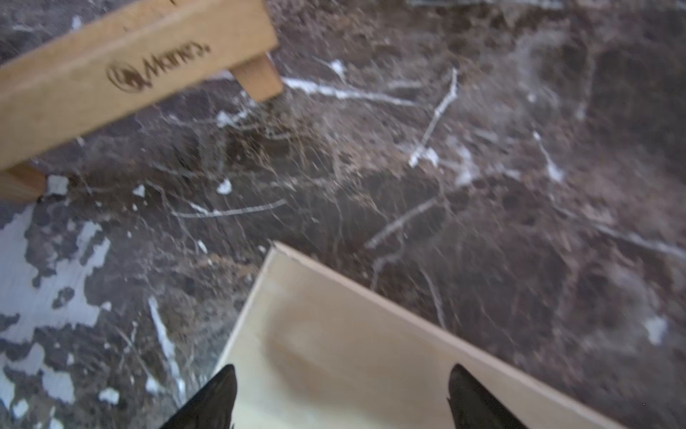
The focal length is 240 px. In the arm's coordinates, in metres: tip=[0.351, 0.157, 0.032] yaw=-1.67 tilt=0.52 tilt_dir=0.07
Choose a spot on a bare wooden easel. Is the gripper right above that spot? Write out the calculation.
Bare wooden easel: at (158, 45)
Going straight down, the gripper lands at: (355, 327)
Error right in the image ≈ -0.068 m
Error up in the image ≈ 0.105 m
Image right, in the arm's axes = (cos(yaw), sin(yaw)) = (cos(-1.67), sin(-1.67)) = (-0.099, -0.995)
Image up, in the arm's axes = (-sin(yaw), cos(yaw)) = (0.995, -0.099)
Move = error right × image right + error up × image up = -0.068 × (-0.099, -0.995) + 0.105 × (0.995, -0.099) = (0.111, 0.057) m
Target = tip + move = (0.351, 0.157) + (0.111, 0.057) = (0.462, 0.214) m
Distance to move = √(0.111² + 0.057²) = 0.125 m
Lined up (within 0.02 m)? 0.125 ≥ 0.02, so no
